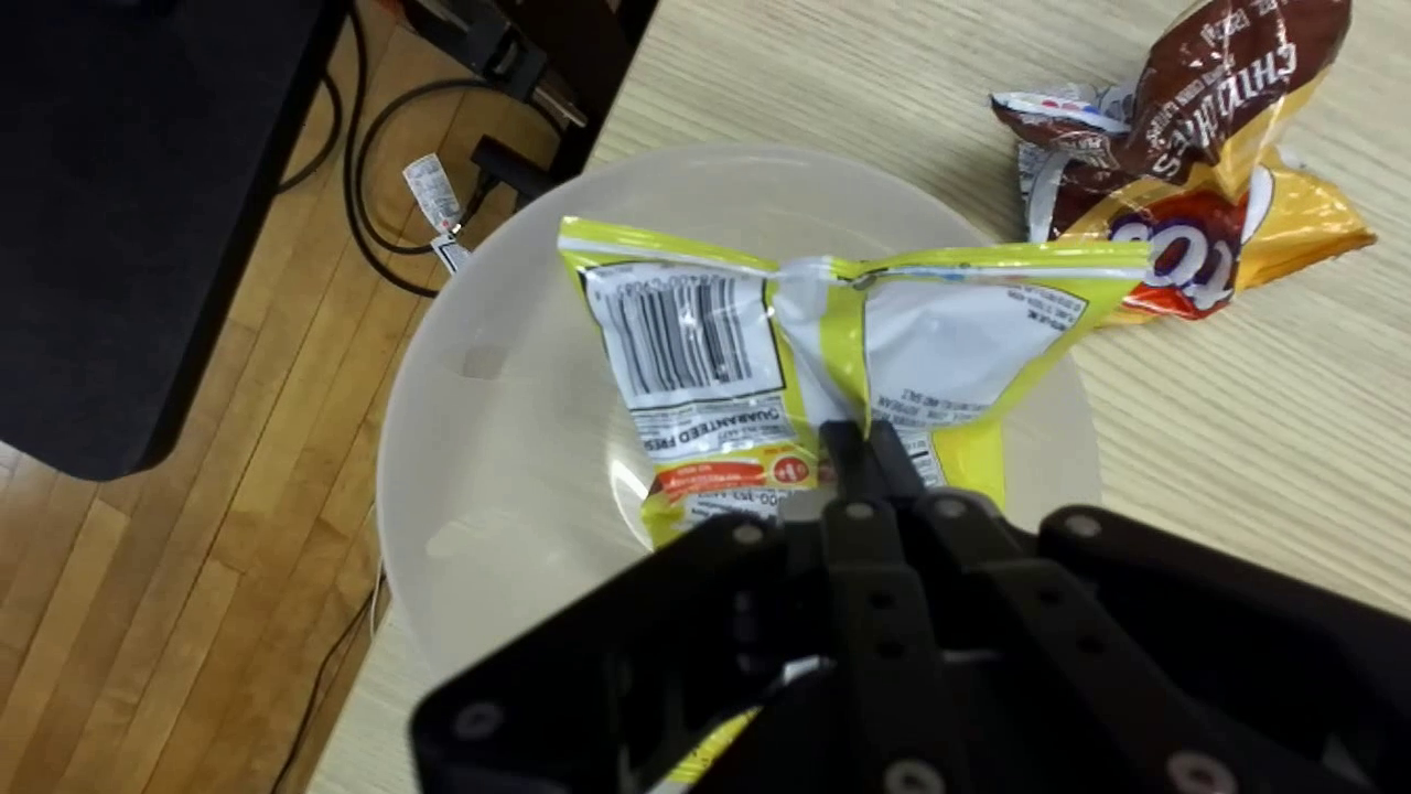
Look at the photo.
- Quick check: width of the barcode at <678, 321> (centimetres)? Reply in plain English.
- The barcode at <678, 321> is approximately 2.6 centimetres in width.
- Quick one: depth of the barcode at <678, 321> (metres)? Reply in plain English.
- In camera coordinates, the barcode at <678, 321> has a depth of 0.169 metres.
